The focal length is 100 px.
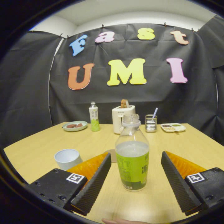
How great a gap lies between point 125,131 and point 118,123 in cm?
42.6

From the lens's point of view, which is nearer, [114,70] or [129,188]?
[129,188]

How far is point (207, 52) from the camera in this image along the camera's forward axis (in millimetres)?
464

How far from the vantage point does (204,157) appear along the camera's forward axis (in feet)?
0.662

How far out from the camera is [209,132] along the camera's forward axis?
0.591 metres

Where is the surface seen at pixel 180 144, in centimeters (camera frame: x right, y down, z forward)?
(30.0, 17.6, 35.6)

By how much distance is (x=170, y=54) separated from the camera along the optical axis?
26.50 inches

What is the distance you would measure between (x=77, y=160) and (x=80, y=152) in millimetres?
176

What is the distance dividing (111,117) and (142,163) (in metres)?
0.746

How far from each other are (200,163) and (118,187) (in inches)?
10.51

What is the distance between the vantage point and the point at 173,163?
8.8 centimetres

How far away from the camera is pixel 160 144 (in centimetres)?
39.9

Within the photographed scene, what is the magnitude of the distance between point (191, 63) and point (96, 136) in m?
1.067

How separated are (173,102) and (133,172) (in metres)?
0.770

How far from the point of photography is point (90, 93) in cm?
92.0

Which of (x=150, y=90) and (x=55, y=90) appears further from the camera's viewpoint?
(x=55, y=90)

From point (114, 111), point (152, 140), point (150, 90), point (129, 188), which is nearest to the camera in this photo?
point (129, 188)

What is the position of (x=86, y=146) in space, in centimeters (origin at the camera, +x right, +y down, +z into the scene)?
(-13.1, 18.1, 44.0)

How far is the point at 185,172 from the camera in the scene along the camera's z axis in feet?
0.210

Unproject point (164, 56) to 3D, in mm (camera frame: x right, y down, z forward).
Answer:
(441, -610, 696)

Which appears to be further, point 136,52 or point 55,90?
point 55,90

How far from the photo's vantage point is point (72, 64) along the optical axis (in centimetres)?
96.5

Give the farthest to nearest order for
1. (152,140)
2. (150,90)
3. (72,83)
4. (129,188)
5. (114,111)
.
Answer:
1. (72,83)
2. (150,90)
3. (114,111)
4. (152,140)
5. (129,188)
